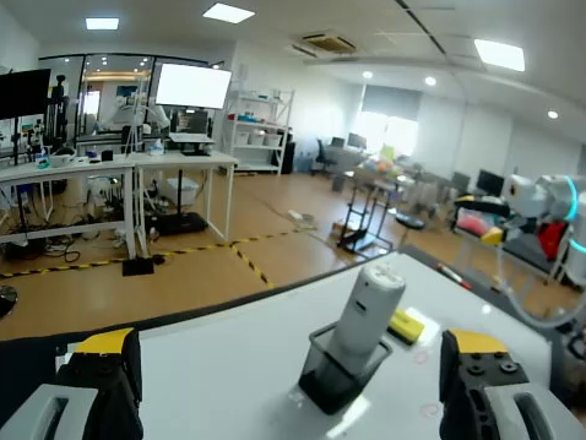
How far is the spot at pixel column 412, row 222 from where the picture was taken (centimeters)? 234.1 centimeters.
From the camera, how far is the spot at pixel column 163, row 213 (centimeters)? 244.6 centimeters.
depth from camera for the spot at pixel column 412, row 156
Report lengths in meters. 4.600 meters.
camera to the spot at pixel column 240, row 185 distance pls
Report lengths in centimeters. 398.7 centimeters.
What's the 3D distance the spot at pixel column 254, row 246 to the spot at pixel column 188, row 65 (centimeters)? 167.5 centimeters.
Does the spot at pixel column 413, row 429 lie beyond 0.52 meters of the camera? Nope.
